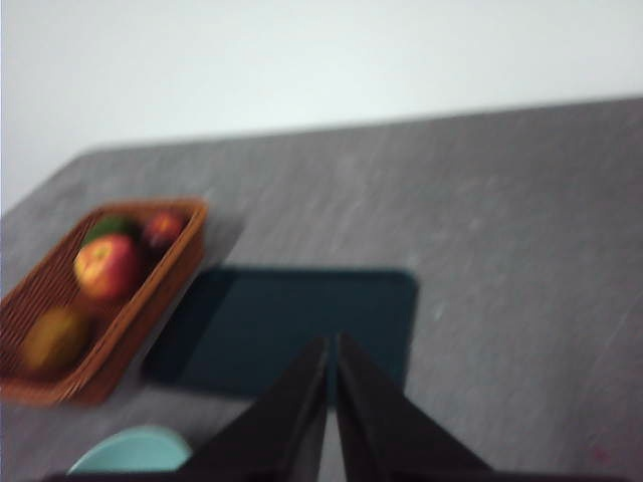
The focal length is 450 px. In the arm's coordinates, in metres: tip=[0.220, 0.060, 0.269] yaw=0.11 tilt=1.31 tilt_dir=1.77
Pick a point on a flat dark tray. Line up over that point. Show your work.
Flat dark tray: pixel (291, 326)
Spot straight below the gripper: below the picture
Offset right in the picture ≈ -0.109 m
Offset up in the picture ≈ 0.234 m
Picture right, in the arm's axes = (cos(yaw), sin(yaw)) = (cos(0.11), sin(0.11)) = (0.994, 0.110)
Picture up, in the arm's axes = (-sin(yaw), cos(yaw)) = (-0.110, 0.994)
Move = offset right × picture right + offset up × picture up = -0.109 × (0.994, 0.110) + 0.234 × (-0.110, 0.994) = (-0.134, 0.221) m
Goal = tip + move = (0.220, 0.060) + (-0.134, 0.221) = (0.086, 0.281) m
Distance to move = √((-0.134)² + 0.221²) = 0.258 m
Already lined up (within 0.02 m)? 0.258 ≥ 0.02, so no
